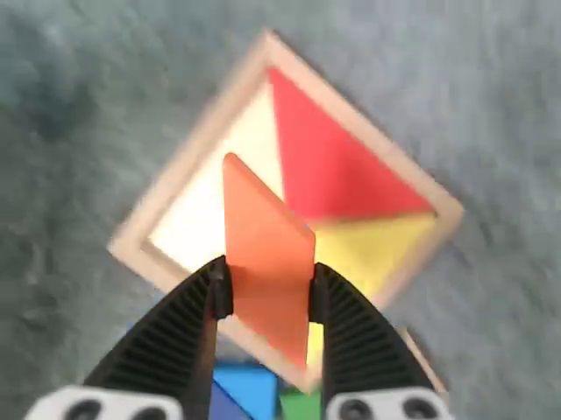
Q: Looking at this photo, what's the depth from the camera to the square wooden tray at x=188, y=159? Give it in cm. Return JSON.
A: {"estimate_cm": 17.8}
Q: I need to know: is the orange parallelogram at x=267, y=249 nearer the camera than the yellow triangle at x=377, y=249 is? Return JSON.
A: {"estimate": true}
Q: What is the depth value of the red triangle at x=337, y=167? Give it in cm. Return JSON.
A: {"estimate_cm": 18.0}
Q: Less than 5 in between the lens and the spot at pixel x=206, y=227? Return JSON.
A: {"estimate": false}
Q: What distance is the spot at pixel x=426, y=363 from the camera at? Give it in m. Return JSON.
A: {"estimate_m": 0.211}
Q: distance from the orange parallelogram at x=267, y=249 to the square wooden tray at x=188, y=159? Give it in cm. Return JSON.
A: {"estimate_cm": 7.8}
